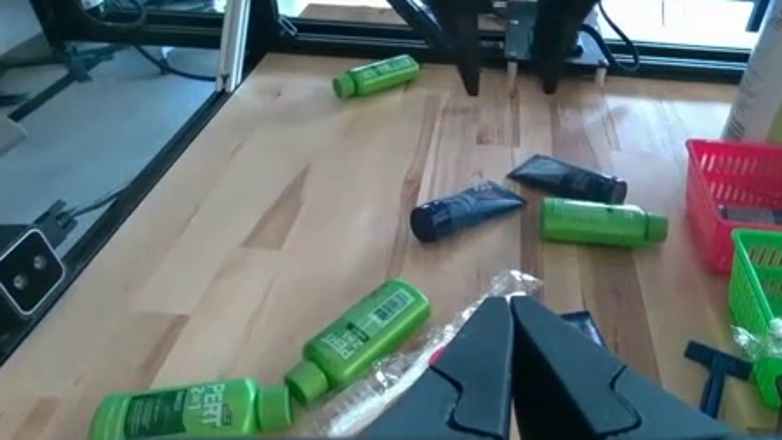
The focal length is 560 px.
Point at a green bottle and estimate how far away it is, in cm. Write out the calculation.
Position in the image: (365, 334)
Endpoints: (292, 390), (418, 292)
Apparent size = sqrt((418 - 292)**2 + (390 - 292)**2) = 160 px
Physical size ~ 9.6 cm
Depth = focal length * physical size / apparent size = 560 * 9.6 / 160 = 33.6 cm
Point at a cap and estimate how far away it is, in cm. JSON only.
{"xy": [306, 381], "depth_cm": 31.3}
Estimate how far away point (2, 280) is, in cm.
33.3
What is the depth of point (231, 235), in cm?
43.5
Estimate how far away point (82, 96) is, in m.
2.189
